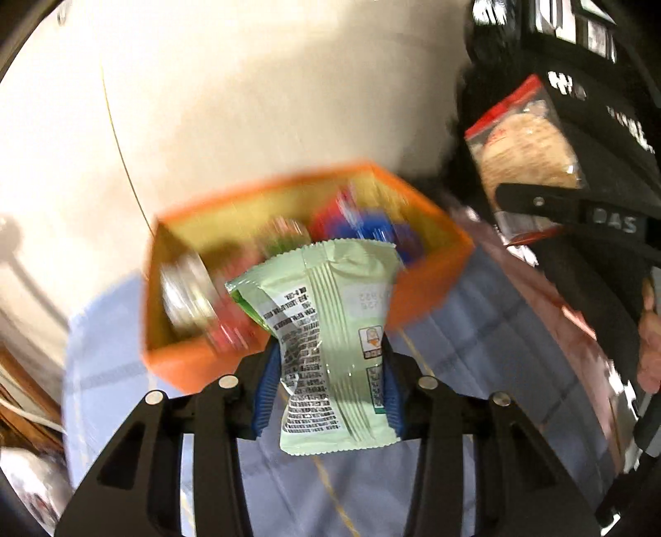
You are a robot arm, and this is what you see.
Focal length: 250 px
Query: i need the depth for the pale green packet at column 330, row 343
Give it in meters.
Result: 0.104 m
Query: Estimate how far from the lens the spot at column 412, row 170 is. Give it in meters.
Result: 0.468 m
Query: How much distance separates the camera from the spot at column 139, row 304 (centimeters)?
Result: 34.2 cm
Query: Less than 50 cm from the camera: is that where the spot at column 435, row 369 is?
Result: yes
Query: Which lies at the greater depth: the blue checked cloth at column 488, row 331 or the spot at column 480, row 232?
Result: the spot at column 480, row 232
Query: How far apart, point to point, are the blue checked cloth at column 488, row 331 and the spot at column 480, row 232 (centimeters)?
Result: 24.2 cm
